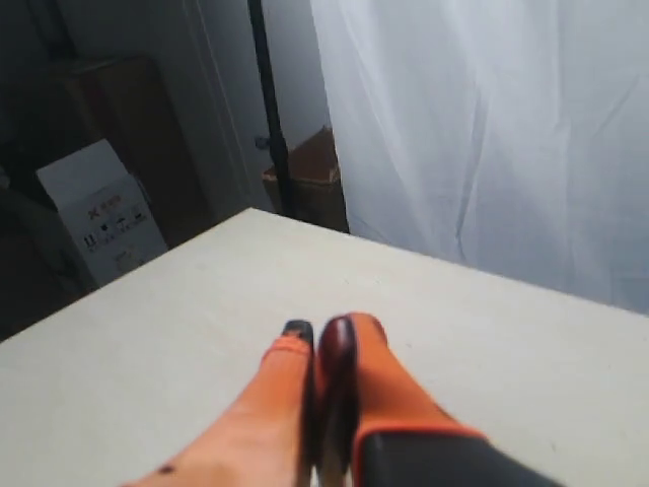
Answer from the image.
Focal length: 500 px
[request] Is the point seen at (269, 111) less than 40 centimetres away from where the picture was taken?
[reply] No
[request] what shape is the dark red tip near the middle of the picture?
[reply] rounded, like an oval
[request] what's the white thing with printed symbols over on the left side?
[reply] a cardboard box
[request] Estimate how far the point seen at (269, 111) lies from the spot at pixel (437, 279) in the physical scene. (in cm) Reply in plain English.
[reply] Straight-line distance, the spot at pixel (437, 279) to the point seen at (269, 111): 40.0 centimetres.
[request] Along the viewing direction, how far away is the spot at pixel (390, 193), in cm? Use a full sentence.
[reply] The spot at pixel (390, 193) lies at roughly 67.6 centimetres from the camera.
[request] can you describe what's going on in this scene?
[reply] an orange and black gripper reaches out over a pale, mostly bare tabletop. behind the table there's a white curtain on the right, a dark pole, and some boxes in the dim area on the left.
